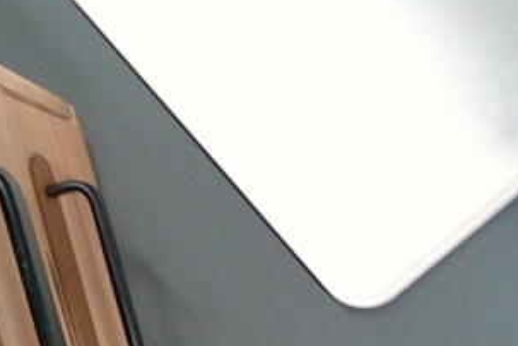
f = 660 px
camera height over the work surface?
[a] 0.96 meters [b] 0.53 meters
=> b
